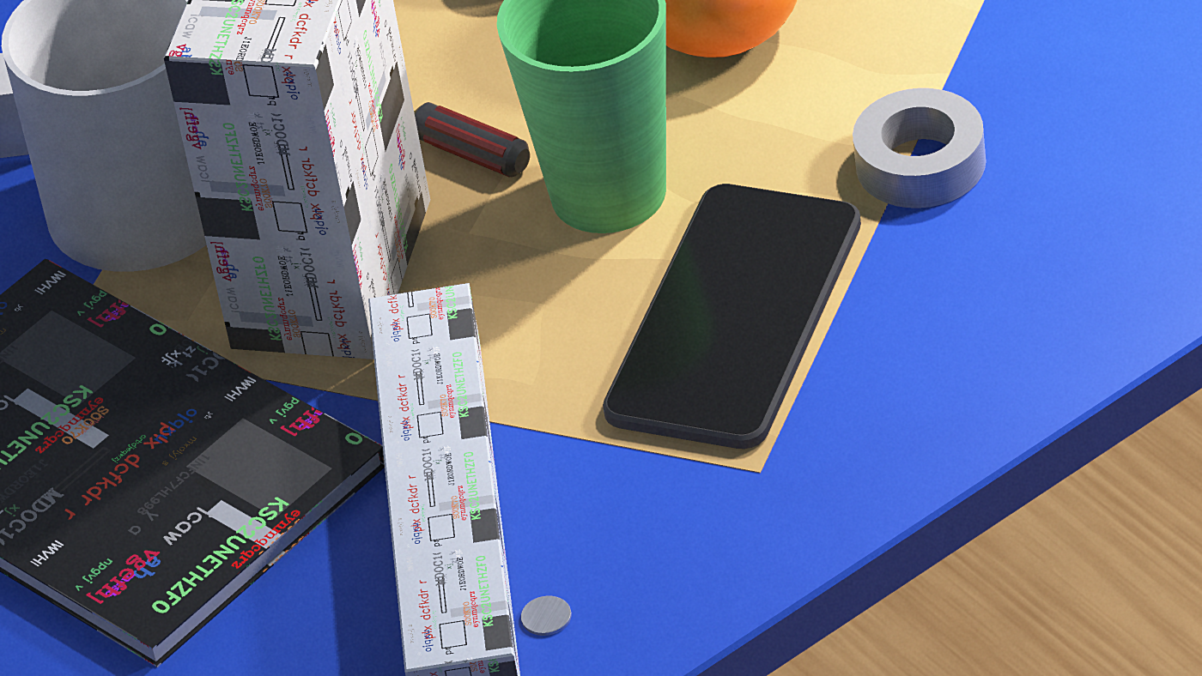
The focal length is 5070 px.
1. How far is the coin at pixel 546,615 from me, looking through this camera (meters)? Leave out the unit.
2.04
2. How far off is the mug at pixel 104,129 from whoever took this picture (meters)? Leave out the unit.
2.16
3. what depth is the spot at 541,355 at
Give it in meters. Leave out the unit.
2.15
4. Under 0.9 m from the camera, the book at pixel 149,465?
No.
